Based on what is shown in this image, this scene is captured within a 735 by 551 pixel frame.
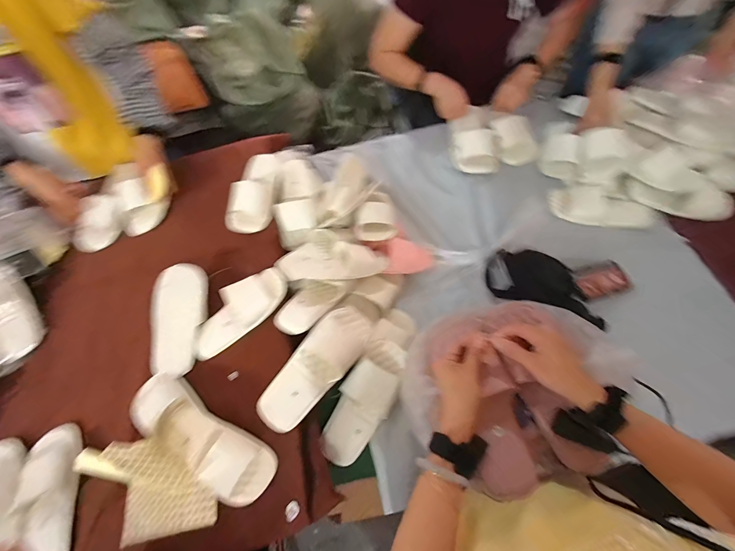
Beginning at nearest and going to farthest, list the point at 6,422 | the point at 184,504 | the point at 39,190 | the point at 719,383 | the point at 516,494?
the point at 516,494, the point at 184,504, the point at 6,422, the point at 719,383, the point at 39,190

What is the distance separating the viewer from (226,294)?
0.71 m

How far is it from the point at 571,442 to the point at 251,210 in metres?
0.79

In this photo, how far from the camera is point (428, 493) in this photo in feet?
1.18

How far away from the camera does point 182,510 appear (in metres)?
0.57

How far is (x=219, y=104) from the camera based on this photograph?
4.852 ft

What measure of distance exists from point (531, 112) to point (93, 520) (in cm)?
157.0

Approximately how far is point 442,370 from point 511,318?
170mm

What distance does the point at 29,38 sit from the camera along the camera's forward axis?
0.70 metres

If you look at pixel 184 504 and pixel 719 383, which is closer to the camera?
pixel 184 504

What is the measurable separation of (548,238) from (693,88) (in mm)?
589

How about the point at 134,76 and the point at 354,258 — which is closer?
the point at 354,258

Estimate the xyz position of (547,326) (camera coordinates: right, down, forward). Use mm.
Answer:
(292, 83, 510)

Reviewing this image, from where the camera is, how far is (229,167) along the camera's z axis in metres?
0.98

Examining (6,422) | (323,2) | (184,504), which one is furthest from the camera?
(323,2)

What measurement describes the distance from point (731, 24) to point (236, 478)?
5.696ft

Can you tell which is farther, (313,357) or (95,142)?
(95,142)

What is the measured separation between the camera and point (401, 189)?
926 mm

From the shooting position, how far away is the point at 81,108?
2.695 ft

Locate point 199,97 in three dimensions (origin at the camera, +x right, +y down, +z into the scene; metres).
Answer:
(-0.694, -0.736, 1.301)

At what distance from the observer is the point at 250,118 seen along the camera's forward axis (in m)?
1.63

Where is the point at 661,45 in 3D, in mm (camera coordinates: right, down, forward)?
(850, -664, 910)

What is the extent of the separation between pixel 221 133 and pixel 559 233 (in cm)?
154.9
